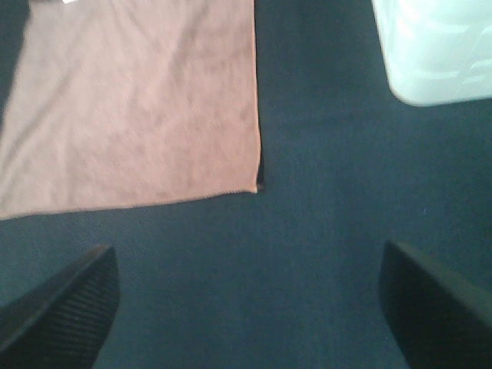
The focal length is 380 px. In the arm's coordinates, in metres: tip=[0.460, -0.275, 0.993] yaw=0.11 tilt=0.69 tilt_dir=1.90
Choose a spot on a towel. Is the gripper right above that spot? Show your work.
Towel: at (131, 111)
Going straight down, the gripper lands at: (288, 284)
Gap right in the image ≈ -0.178 m
Gap up in the image ≈ 0.197 m
Image right, in the arm's axes = (cos(yaw), sin(yaw)) = (cos(0.11), sin(0.11)) = (0.994, 0.110)
Image up, in the arm's axes = (-sin(yaw), cos(yaw)) = (-0.110, 0.994)
Move = gap right · image right + gap up · image up = -0.178 · (0.994, 0.110) + 0.197 · (-0.110, 0.994) = (-0.199, 0.176) m
Goal = tip + move = (0.460, -0.275) + (-0.199, 0.176) = (0.261, -0.099) m
Length of the move = √((-0.199)² + 0.176²) = 0.266 m
Lined up (within 0.02 m)? 0.266 ≥ 0.02, so no
